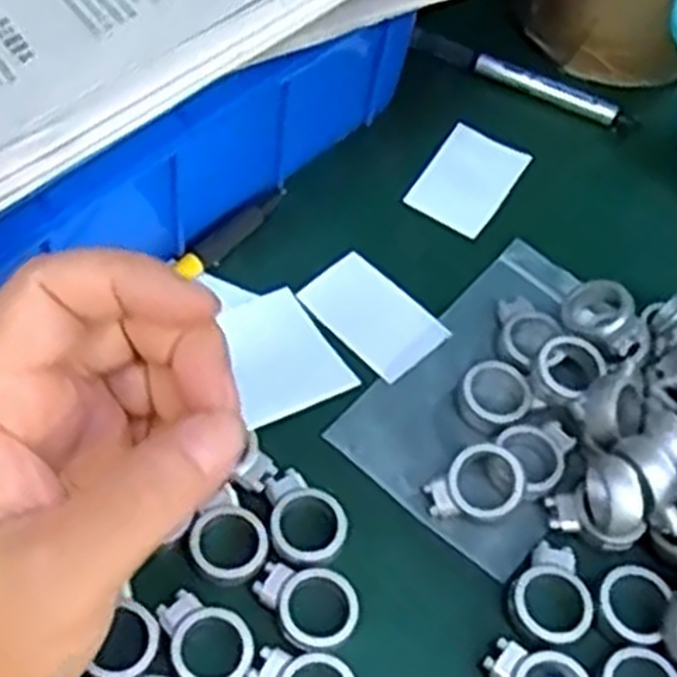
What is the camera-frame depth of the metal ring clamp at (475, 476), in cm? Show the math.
Edge pixels: (423, 487), (526, 486)
Real span across the line of sight ≈ 3.6 cm
Span in pixels = √((526 − 423)² + (487 − 486)²) = 103 px
Focal length ≈ 970 px
Depth = focal length × real span ÷ span in pixels = 970 × 3.6 ÷ 103 = 33.9 cm
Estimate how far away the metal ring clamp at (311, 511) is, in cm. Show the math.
Edge pixels: (292, 468), (293, 564)
Real span across the line of sight ≈ 3.3 cm
Span in pixels = √((293 − 292)² + (564 − 468)²) = 96 px
Depth = focal length × real span ÷ span in pixels = 970 × 3.3 ÷ 96 = 33.3 cm
